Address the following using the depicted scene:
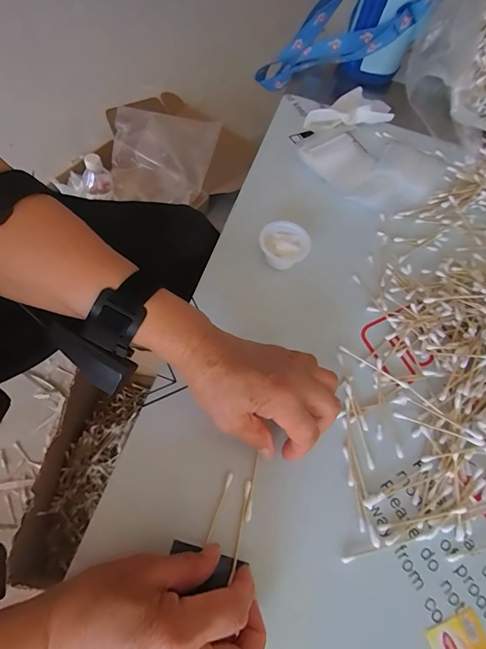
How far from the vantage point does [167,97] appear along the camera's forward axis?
1.108 metres

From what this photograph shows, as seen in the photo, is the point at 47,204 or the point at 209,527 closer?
the point at 47,204

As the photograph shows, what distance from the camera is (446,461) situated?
33.3cm

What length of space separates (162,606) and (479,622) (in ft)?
0.789

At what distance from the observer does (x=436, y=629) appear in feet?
0.965

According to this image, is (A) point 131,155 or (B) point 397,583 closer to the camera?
(B) point 397,583

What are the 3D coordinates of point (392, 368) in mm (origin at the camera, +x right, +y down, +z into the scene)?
(147, 42, 379)

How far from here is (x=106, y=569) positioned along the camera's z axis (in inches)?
9.80

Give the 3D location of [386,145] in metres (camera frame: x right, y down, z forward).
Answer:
(0.202, -0.252, 0.522)

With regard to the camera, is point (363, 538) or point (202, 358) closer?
point (202, 358)

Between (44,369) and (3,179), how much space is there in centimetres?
62.4

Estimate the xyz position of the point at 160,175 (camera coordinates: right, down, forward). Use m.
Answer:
(-0.216, -0.391, 0.980)

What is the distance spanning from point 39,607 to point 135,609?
0.055 metres

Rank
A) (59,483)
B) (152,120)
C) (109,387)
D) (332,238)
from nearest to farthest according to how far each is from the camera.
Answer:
(109,387), (332,238), (59,483), (152,120)

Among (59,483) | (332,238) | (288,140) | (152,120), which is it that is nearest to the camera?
(332,238)

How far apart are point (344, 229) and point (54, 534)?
629 mm

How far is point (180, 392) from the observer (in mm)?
344

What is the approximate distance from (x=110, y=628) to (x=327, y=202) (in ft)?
1.441

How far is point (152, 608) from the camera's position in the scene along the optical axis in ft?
0.753

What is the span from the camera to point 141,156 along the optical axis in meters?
0.975

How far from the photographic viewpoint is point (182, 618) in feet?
0.747

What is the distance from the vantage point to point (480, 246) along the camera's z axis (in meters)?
0.455

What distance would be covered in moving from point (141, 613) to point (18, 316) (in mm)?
247
